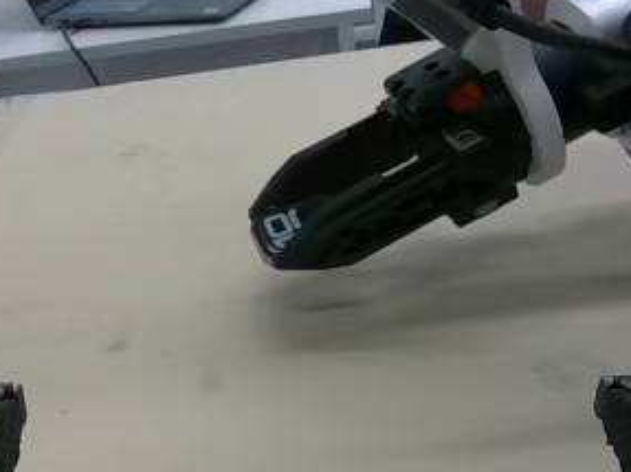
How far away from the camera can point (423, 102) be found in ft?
1.123

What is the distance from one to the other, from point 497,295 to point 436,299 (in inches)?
0.96

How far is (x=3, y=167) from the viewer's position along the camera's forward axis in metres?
0.563

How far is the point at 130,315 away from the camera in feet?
1.244

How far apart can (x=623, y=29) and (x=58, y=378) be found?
0.844ft

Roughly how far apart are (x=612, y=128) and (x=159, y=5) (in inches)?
28.44

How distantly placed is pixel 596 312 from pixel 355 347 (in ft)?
0.304

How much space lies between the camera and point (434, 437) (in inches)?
11.33

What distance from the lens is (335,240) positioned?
34.6 cm

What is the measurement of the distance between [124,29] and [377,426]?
0.790m

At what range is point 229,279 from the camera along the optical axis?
1.297 feet

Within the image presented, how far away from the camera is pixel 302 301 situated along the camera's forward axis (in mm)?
370

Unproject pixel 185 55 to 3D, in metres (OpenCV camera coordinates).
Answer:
(-0.142, -0.192, 0.950)

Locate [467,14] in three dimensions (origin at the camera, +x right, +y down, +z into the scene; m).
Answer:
(0.052, -0.077, 0.319)

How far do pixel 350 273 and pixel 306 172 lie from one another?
51 mm

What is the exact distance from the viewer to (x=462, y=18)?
0.324m

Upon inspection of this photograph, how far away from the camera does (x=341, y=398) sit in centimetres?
31.2

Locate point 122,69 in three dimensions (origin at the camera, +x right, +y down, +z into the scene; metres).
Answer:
(-0.214, -0.182, 0.963)
